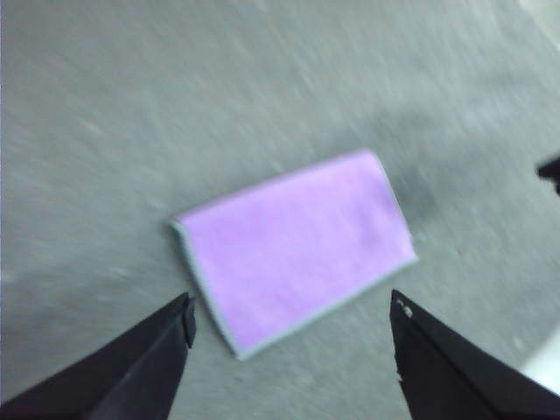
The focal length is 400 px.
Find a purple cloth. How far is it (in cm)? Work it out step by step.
Pixel: (283, 249)
Opposite edges: (271, 180), (326, 310)
Span in pixels = sqrt((326 - 271)^2 + (310 - 180)^2) = 141 px
True span: about 13.4 cm
Depth = focal length * true span / span in pixels = 400 * 13.4 / 141 = 38.0 cm
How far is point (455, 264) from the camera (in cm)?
44.7
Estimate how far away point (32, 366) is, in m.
0.274
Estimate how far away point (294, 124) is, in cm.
45.2
